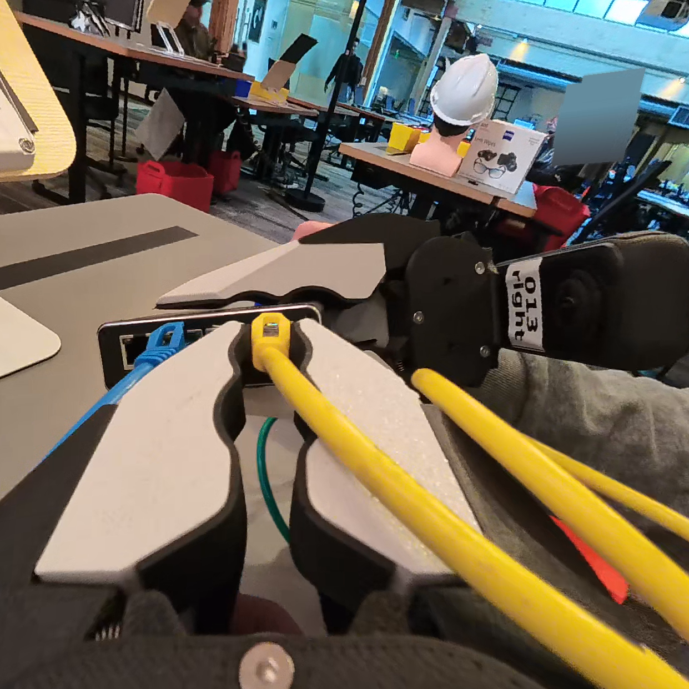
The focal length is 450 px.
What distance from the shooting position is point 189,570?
0.063 m

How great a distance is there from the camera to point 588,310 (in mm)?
172

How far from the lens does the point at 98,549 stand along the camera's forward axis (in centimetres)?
5.9

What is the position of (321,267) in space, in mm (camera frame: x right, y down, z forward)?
(-12, -32, 194)

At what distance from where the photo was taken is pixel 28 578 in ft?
0.176

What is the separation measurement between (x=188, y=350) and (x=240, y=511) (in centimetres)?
4.9

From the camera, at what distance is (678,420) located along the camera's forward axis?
0.336 meters

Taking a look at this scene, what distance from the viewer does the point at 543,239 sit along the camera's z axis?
2.384 m

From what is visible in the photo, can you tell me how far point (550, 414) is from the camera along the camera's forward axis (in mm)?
328

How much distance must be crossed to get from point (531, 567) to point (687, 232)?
19.522 feet

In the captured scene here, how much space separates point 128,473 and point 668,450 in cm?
35.7

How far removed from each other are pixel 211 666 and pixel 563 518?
5.4cm

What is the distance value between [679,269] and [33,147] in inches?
15.96

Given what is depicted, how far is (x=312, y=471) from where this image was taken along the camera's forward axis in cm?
7.8

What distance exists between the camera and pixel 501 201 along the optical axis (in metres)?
1.710

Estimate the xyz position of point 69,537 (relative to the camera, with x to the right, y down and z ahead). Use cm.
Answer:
(-4.2, 2.9, 6.0)

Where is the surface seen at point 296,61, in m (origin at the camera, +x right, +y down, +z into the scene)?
(-0.409, -2.111, 3.443)

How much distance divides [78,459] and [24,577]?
0.022m
